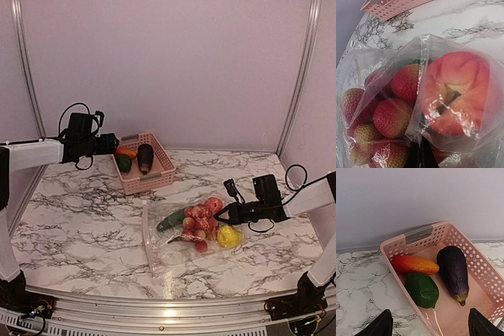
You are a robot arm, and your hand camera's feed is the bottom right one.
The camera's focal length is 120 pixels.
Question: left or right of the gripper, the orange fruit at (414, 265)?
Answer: left

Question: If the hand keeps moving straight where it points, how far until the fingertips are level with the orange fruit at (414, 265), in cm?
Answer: ~15.9 centimetres

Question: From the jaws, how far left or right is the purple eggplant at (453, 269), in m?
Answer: right: 0.053 metres

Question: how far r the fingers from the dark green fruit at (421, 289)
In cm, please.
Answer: ~12.8 centimetres

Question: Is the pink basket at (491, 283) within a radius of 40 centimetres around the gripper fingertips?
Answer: yes

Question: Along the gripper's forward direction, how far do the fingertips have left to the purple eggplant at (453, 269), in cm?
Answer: ~16.0 centimetres

